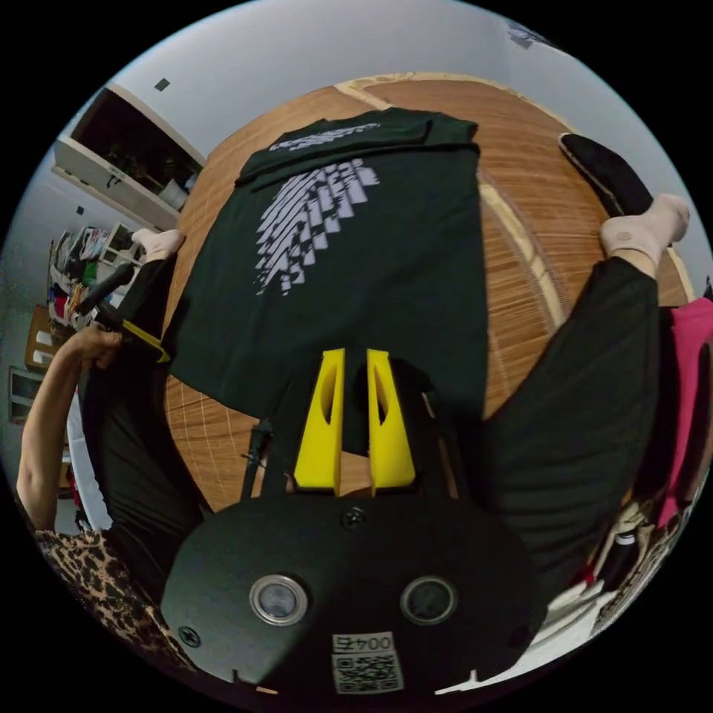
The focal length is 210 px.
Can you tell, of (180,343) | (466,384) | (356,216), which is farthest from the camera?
(180,343)

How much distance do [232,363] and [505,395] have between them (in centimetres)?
41.4

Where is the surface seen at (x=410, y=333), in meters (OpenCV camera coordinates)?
(0.063, -0.036, 0.246)

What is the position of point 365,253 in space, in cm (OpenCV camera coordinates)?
(0.9, -15.8, 27.7)

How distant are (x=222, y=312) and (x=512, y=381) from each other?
1.621ft

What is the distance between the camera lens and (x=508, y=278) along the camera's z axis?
0.219m

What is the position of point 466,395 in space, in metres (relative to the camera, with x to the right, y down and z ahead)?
(0.124, 0.038, 0.218)

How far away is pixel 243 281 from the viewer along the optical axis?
346mm

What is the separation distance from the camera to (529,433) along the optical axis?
0.192 m

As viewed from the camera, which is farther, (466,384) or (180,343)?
(180,343)

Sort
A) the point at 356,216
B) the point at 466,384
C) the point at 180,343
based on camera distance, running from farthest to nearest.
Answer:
the point at 180,343
the point at 356,216
the point at 466,384

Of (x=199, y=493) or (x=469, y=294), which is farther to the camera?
(x=199, y=493)

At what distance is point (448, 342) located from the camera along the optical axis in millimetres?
231

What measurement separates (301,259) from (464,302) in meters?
0.258

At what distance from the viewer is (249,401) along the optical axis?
298mm

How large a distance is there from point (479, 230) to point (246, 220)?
0.483 meters

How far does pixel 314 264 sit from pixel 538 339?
0.337 metres

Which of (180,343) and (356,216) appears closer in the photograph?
(356,216)

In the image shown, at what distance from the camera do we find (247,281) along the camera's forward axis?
0.342m

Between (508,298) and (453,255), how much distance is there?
9.3cm

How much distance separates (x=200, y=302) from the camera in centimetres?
38.3

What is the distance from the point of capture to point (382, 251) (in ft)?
0.885

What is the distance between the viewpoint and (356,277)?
0.276 meters
